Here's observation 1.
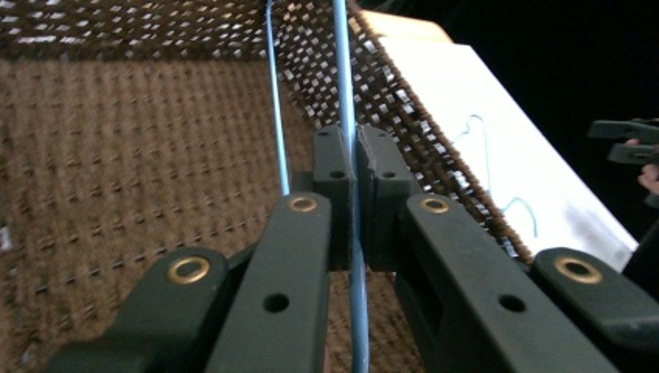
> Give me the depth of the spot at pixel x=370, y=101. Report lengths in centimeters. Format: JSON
{"estimate_cm": 28.2}
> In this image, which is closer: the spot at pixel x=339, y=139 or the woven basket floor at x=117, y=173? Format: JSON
{"estimate": "spot at pixel x=339, y=139"}
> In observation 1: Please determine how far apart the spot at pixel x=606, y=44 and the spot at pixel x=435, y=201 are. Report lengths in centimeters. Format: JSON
{"estimate_cm": 137.4}
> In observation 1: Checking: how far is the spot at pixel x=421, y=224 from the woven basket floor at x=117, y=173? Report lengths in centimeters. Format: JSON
{"estimate_cm": 23.2}
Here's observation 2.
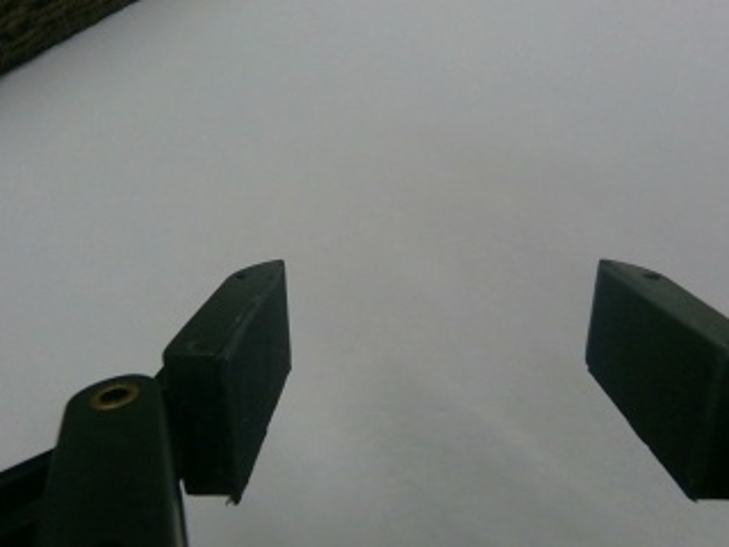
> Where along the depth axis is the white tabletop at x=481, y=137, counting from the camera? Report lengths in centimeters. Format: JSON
{"estimate_cm": 22.6}
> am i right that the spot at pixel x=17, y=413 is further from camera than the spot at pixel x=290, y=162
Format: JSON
{"estimate": false}
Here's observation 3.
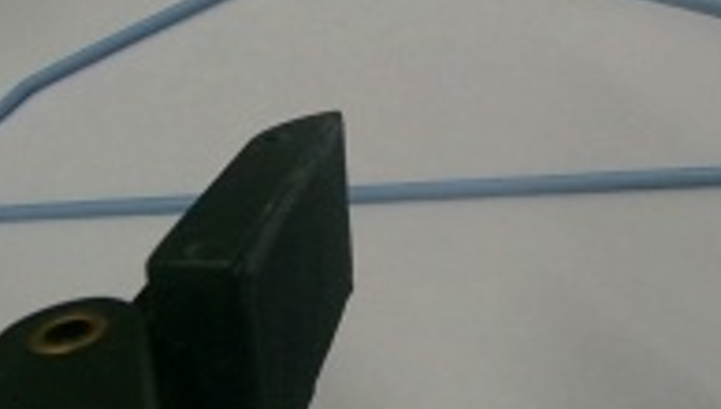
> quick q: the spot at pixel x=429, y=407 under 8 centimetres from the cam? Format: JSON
{"estimate": false}
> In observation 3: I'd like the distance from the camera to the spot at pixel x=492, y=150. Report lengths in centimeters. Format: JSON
{"estimate_cm": 22.1}
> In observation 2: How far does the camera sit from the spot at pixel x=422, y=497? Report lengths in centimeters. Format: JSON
{"estimate_cm": 15.7}
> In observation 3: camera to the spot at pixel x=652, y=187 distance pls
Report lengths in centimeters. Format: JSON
{"estimate_cm": 19.7}
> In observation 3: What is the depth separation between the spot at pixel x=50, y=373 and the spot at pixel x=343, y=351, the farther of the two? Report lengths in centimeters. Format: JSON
{"estimate_cm": 14.6}
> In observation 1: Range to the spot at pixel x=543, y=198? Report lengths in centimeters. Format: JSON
{"estimate_cm": 52.9}
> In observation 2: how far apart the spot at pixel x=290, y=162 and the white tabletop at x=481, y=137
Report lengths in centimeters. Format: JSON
{"estimate_cm": 9.0}
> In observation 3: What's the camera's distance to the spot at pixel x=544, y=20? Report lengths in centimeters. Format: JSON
{"estimate_cm": 23.1}
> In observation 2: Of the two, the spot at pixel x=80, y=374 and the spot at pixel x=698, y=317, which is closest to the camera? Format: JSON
{"estimate": "spot at pixel x=698, y=317"}
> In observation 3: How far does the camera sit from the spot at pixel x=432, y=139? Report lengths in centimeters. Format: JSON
{"estimate_cm": 23.0}
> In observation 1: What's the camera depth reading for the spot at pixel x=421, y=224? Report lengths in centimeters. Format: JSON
{"estimate_cm": 7.3}
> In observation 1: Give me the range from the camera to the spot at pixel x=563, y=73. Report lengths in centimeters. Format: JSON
{"estimate_cm": 115.3}
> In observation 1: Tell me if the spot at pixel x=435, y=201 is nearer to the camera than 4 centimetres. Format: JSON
{"estimate": false}
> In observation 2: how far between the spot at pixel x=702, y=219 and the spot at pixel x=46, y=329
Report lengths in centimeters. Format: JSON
{"estimate_cm": 27.0}
